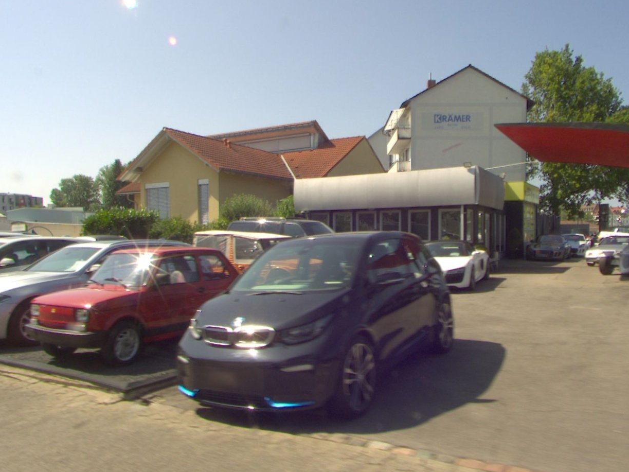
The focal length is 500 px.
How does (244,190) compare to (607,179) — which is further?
(607,179)

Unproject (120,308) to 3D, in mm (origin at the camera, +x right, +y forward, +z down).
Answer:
(-2213, 5821, 797)

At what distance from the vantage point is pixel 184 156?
88.0 feet

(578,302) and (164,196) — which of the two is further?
(164,196)

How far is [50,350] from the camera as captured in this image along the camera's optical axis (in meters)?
6.34

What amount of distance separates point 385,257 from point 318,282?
956 mm

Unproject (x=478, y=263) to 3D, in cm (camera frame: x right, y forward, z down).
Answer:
(450, 1370, 71)

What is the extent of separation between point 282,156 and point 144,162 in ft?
32.2

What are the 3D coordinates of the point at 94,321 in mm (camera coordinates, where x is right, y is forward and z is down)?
(-2448, 5672, 919)

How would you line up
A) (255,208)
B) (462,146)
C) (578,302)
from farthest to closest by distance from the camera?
(462,146)
(255,208)
(578,302)

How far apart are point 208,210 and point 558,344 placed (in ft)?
70.2

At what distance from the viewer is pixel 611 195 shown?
4111 cm

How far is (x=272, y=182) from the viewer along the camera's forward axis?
29.1 m

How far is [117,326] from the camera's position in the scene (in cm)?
583

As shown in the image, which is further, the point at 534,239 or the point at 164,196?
the point at 534,239

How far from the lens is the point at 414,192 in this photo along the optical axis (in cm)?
1836

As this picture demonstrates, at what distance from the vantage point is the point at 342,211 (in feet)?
67.6

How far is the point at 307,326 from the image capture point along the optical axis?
4128 millimetres

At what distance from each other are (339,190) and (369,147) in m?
14.3

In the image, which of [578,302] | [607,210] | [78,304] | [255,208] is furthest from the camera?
[607,210]

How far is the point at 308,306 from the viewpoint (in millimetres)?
4319

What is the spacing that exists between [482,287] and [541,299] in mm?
2099

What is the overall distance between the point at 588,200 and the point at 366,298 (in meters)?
54.2
